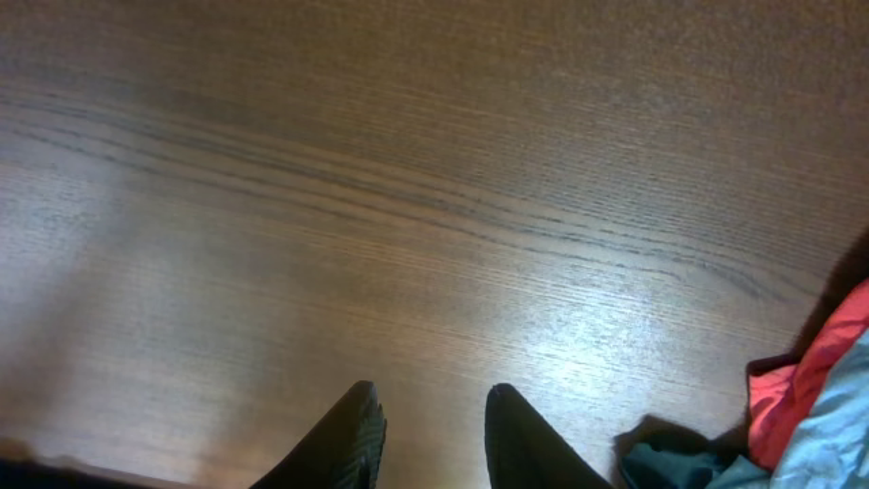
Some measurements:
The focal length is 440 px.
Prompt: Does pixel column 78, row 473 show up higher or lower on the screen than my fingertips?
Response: In the image, pixel column 78, row 473 appears lower than the fingertips.

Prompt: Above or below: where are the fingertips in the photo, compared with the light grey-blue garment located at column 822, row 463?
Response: In the photo, the fingertips are above the light grey-blue garment located at column 822, row 463.

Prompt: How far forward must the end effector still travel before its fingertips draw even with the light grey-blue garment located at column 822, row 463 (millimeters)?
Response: 114 millimeters from the fingertips.

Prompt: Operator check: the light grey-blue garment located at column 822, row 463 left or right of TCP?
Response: Right, I think.

